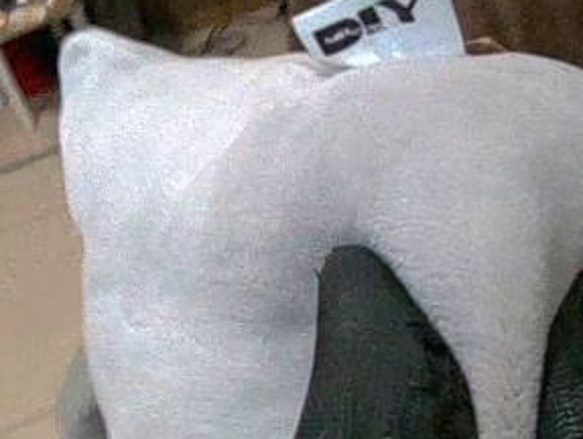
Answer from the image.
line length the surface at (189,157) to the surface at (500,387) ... 70 mm
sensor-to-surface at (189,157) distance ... 124 mm
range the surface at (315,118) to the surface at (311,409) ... 46 mm
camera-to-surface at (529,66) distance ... 103 mm
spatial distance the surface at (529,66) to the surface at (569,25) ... 689 mm
